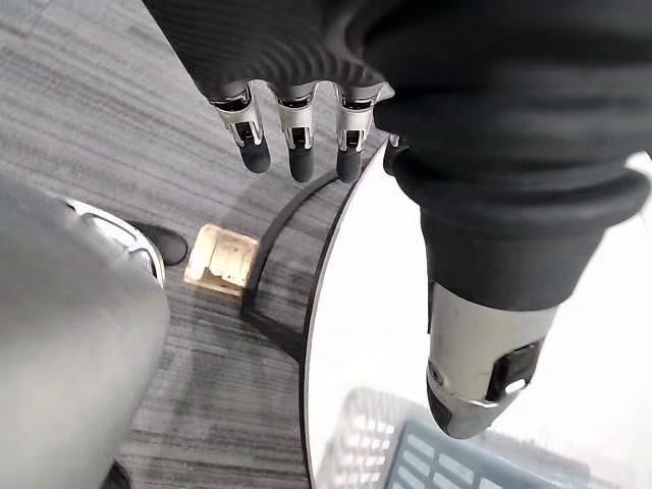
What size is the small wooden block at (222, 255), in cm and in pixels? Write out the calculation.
True size ≈ 11.4 cm
Opposite edges: (211, 289), (230, 231)
Apparent size = √((230 − 211)² + (289 − 231)²) = 61 px
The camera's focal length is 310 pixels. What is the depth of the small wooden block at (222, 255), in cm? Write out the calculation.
Distance from the camera = focal length × true size / apparent size = 310 × 11.4 / 61 = 57.9 cm
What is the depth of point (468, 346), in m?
0.077
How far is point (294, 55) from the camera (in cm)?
7.8
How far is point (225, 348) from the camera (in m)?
0.572
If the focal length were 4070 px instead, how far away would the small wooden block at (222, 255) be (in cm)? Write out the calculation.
Distance from the camera = focal length × true size / apparent size = 4070 × 11.4 / 61 = 760.6 cm
